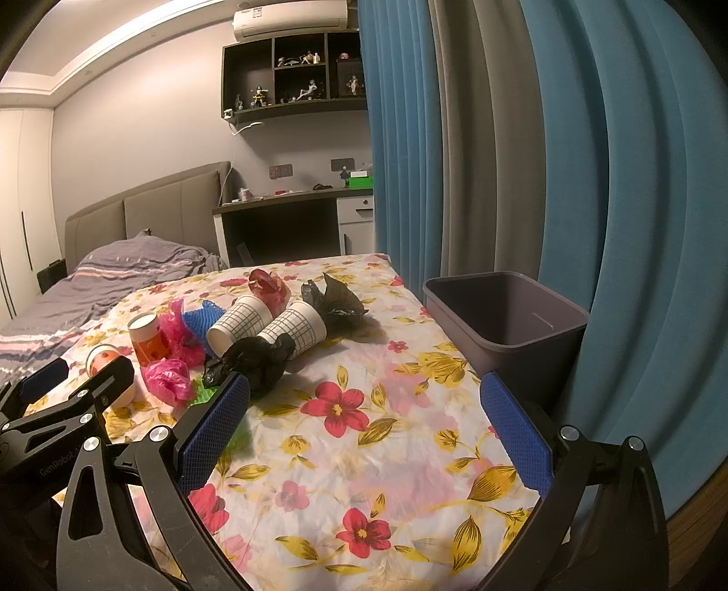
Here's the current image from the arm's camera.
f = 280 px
Question: How far does point x=337, y=134 lie from the point of view of this shot (inches)? Round it. Digits only.
Answer: 73

Question: Which is closer to where the photo was taken from, the grey bin located at x=505, y=318 or point x=345, y=291?
Answer: point x=345, y=291

Question: Compared with point x=265, y=308, is point x=125, y=332 farther from the camera? True or false?
Answer: True.

Question: need distance the grey bin located at x=505, y=318 to point x=125, y=332
Report lengths in inches. Round it. Digits only.
Answer: 32

Question: Looking at this photo, what's the depth of point x=327, y=289 (inches)? Round it. Digits only.
Answer: 16

Question: Of point x=184, y=509 and point x=532, y=121, which sits deeper in the scene?
Answer: point x=532, y=121

